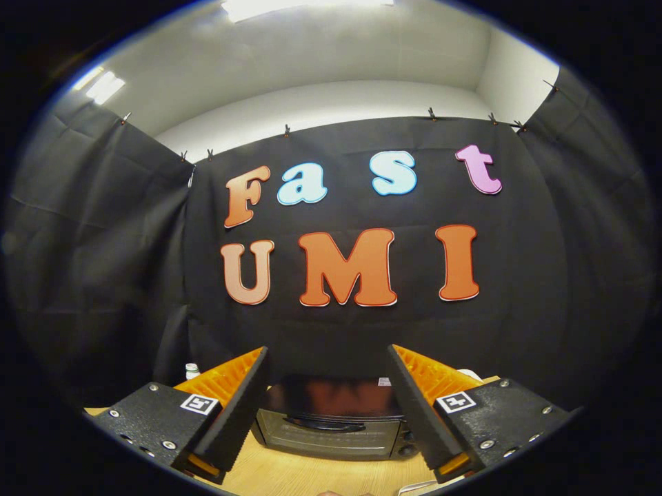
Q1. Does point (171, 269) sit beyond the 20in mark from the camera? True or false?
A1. true

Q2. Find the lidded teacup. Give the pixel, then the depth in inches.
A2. not in frame

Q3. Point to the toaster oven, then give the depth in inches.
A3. (330, 424), 10.3in

